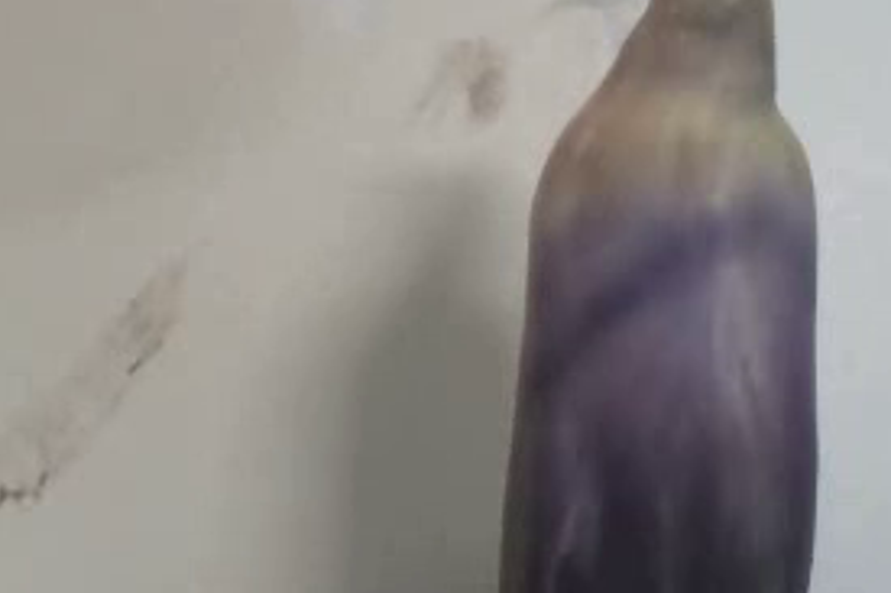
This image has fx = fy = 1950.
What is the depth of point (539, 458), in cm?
16.7
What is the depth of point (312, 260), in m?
0.25
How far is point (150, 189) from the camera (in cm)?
25.0
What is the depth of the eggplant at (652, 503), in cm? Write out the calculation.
Physical span ~ 2.6 cm
Endpoints: (507, 509), (815, 498)
Span in the image = sqrt((815 - 507)**2 + (509 - 498)**2) = 308 px
Distance = focal length * physical span / span in the image = 1950 * 2.6 / 308 = 16.5 cm
